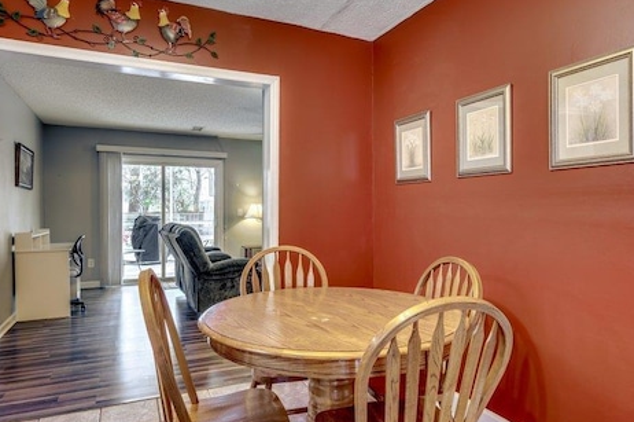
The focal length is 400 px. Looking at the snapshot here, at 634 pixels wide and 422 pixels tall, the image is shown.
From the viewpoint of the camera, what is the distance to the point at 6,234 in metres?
3.82

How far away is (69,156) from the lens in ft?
19.0

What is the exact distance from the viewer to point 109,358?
3.08 m

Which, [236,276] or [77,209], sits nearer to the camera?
[236,276]

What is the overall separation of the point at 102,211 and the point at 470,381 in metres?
6.09

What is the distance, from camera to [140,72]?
2.36 meters

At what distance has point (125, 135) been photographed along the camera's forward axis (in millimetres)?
6078

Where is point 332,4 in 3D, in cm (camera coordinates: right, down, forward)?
(10, -127, 244)

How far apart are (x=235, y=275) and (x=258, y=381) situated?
2.35 metres

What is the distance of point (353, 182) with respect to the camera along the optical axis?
2.95 metres

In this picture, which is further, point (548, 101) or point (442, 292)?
point (442, 292)

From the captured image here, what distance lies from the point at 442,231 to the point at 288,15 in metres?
1.68

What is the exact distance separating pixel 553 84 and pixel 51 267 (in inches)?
181

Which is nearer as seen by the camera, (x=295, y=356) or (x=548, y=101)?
(x=295, y=356)

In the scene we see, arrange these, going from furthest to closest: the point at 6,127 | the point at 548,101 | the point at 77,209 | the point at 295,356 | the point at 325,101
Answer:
the point at 77,209, the point at 6,127, the point at 325,101, the point at 548,101, the point at 295,356

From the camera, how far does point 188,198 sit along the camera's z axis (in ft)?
21.8

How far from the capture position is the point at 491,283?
6.78ft

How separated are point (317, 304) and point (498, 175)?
111cm

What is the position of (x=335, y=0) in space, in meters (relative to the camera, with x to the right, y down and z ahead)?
(0.11, -1.27, 2.39)

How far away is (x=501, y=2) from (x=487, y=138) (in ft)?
2.20

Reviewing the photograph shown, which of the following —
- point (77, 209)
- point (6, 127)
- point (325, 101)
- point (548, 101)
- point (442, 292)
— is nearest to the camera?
point (548, 101)

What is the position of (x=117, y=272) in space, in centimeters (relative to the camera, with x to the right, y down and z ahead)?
(-303, 93, 601)

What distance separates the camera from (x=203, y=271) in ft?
13.3
